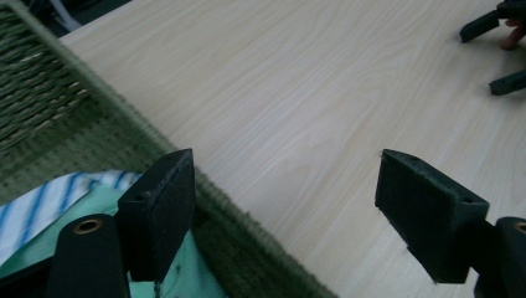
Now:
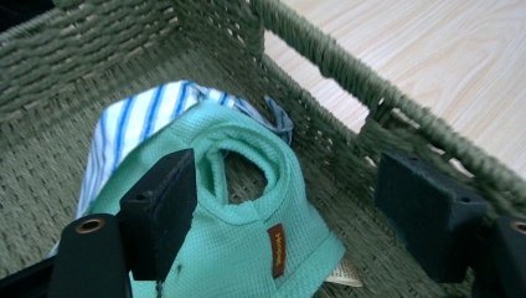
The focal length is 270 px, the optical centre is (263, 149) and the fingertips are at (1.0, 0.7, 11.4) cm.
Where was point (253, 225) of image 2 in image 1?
out of view
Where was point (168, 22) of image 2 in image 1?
[76, 95]
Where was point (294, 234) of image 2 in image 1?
out of view
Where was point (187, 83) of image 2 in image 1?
[77, 174]
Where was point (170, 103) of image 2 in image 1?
[54, 201]
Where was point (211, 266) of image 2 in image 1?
out of view
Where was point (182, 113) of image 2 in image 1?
[69, 207]
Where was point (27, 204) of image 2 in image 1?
out of view
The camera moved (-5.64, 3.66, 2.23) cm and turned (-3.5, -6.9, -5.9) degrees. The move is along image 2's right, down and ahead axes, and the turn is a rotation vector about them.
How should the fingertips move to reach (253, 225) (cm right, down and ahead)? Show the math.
Match in image 1: out of view, so can't triangulate
Estimated depth: about 17.5 cm
Right of the camera = (x - centre x) * depth / focal length = (253 - 263) * 17.5 / 270 = -0.6 cm
Down from the camera = (y - centre y) * depth / focal length = (225 - 149) * 17.5 / 270 = 4.9 cm
From the fingertips = (right, down, depth) - fingertips = (-0.6, 4.9, 17.5) - (1.0, 0.7, 11.4) = (-1.6, 4.2, 6.1) cm
Between the fingers? no
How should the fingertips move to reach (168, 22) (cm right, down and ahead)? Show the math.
Match in image 1: (76, 95)
Lens distortion: small
Corrected for the turn = (76, 95) rotated by (3.5, 6.9, 5.9) degrees = (125, 66)
Shift in y = 66 - 22 = 44 px
Pixels from centre = 66 - 149 = -83 px
Depth = (focal length * move down - pixels from centre * move ahead) / shift = (270 * 3.66 - (-83) * 2.23) / 44 = (988.2 - (-185.09)) / 44 = 1173.29 / 44 = 26.7 cm
Right of the camera = (x - centre x) * depth / focal length = (168 - 263) * 26.7 / 270 = -9.4 cm
Down from the camera = (y - centre y) * depth / focal length = (22 - 149) * 26.7 / 270 = -12.6 cm
From the fingertips = (right, down, depth) - fingertips = (-9.4, -12.6, 26.7) - (1.0, 0.7, 11.4) = (-10.4, -13.3, 15.3) cm
Between the fingers? no
